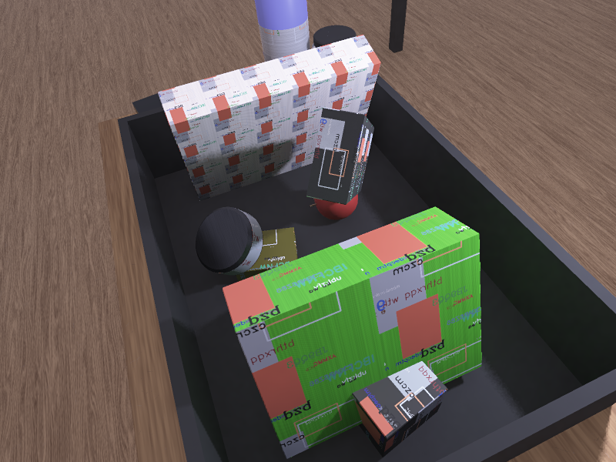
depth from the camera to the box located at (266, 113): 56 cm
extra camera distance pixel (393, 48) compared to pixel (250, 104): 159 cm
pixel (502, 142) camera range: 164 cm
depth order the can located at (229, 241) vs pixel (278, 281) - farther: the can located at (229, 241)
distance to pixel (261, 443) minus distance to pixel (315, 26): -195 cm
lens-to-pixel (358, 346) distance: 38 cm
